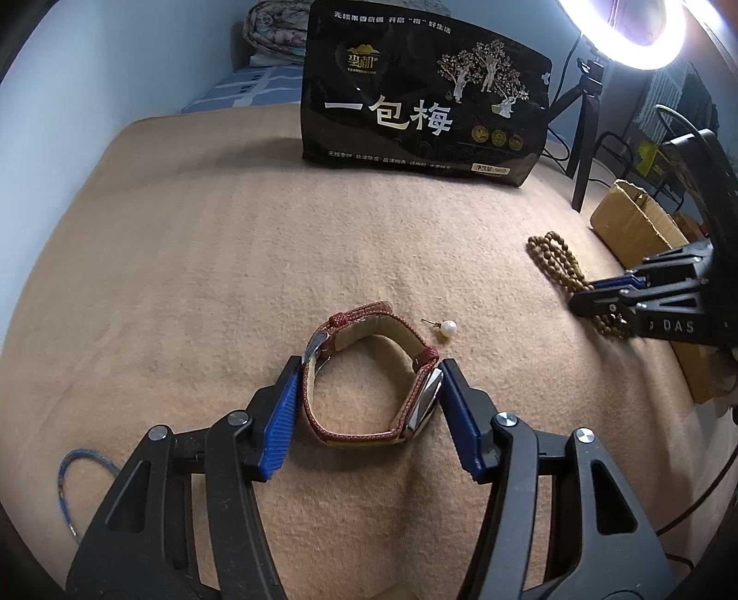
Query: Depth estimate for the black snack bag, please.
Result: 191 mm
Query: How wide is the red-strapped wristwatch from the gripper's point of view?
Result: 54 mm
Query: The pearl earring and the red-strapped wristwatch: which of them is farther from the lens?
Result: The pearl earring
